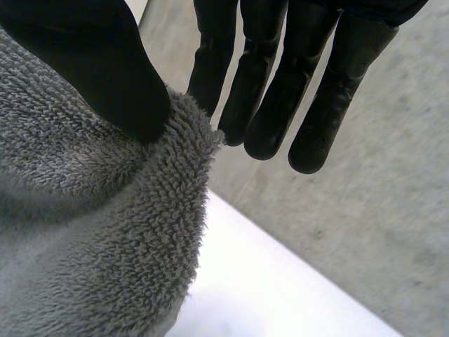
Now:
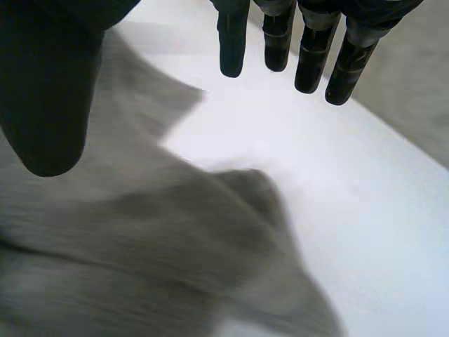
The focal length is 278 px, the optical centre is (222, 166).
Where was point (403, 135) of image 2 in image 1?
[294, 250]
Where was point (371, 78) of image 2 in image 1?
[260, 199]
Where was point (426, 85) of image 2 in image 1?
[303, 205]
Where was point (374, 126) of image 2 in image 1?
[266, 244]
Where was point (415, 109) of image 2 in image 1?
[299, 227]
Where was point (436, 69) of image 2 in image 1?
[307, 192]
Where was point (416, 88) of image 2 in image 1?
[296, 207]
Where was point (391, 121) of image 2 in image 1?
[282, 237]
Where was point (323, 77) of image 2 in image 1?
[220, 197]
